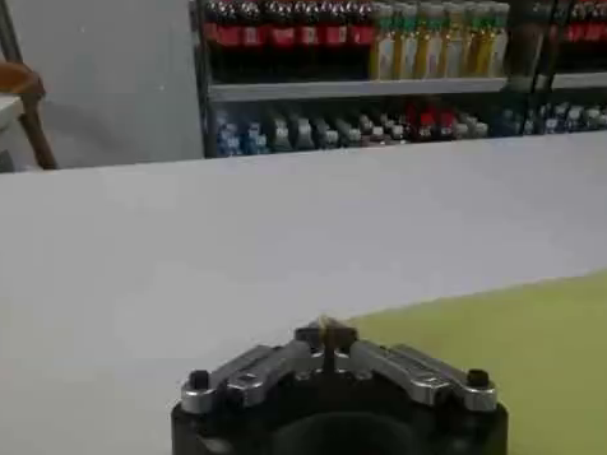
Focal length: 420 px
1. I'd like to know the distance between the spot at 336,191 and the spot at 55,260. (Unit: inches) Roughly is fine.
9 inches.
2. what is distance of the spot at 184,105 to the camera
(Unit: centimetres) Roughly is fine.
163 centimetres.
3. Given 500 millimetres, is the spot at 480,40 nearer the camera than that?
No.
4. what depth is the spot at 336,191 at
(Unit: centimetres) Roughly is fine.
39 centimetres.
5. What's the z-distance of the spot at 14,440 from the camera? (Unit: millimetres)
175 millimetres.
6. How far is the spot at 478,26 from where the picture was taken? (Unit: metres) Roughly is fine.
1.21 metres.
